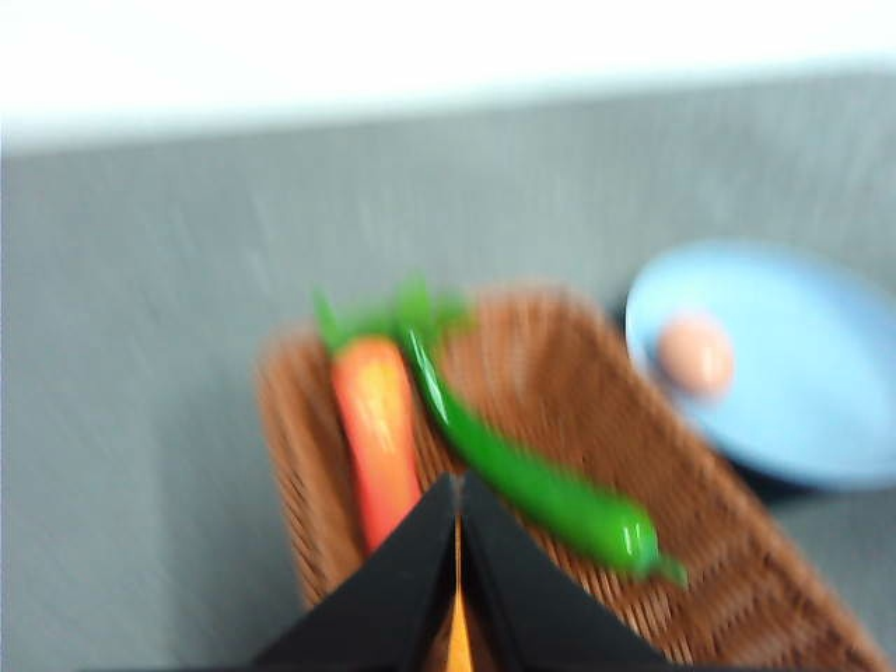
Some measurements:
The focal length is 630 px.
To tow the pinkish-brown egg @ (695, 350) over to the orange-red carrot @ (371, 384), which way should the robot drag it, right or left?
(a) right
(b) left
(b) left
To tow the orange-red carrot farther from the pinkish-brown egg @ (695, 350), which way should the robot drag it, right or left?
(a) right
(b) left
(b) left
